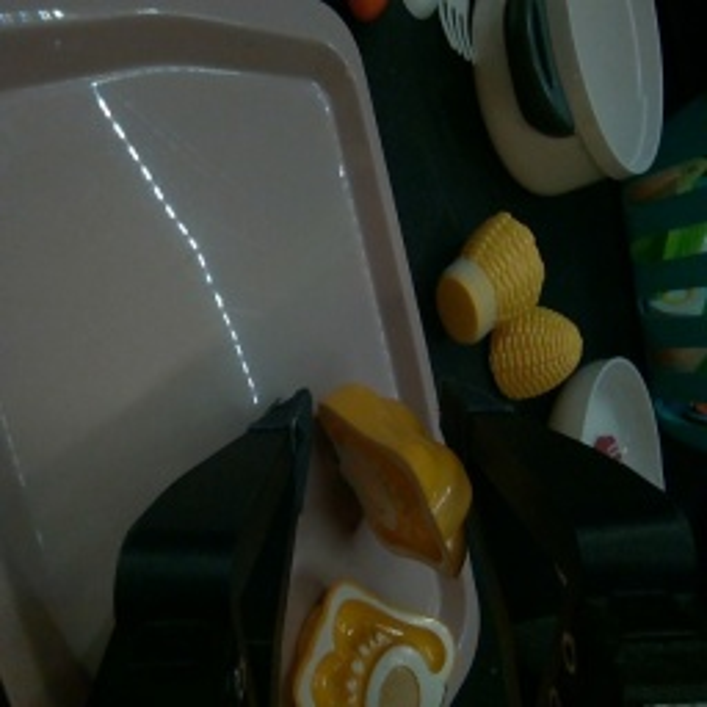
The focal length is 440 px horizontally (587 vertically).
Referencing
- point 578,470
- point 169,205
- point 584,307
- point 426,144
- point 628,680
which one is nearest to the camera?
point 628,680

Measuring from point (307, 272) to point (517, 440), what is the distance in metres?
0.091

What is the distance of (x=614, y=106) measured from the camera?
0.246 m

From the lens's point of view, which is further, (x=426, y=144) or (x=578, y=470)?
(x=426, y=144)

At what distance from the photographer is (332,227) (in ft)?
0.556

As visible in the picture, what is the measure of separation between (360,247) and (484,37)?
0.118 meters

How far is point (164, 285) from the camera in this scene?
13.0 centimetres

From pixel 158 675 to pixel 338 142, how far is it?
15.0cm

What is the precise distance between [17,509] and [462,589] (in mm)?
163

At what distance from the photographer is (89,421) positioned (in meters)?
0.116

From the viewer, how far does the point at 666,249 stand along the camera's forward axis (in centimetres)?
31.9

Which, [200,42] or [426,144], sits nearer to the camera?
[200,42]

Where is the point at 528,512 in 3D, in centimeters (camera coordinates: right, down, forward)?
(3.6, 2.4, 8.8)

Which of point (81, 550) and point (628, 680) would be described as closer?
point (628, 680)

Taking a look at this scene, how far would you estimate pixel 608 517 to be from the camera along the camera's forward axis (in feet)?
0.239

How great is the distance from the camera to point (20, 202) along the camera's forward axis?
11.1 centimetres

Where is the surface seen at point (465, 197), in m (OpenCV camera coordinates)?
(0.058, -0.061, 0.224)

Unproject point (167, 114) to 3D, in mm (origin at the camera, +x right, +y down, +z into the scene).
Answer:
(-58, -56, 135)

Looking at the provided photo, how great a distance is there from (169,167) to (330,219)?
0.060m

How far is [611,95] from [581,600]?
0.830 ft

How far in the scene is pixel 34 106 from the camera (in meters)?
0.114

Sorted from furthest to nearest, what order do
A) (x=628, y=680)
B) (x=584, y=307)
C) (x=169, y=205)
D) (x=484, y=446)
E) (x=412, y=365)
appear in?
(x=584, y=307) > (x=412, y=365) > (x=169, y=205) > (x=484, y=446) > (x=628, y=680)

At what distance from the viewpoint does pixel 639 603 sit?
0.232 ft
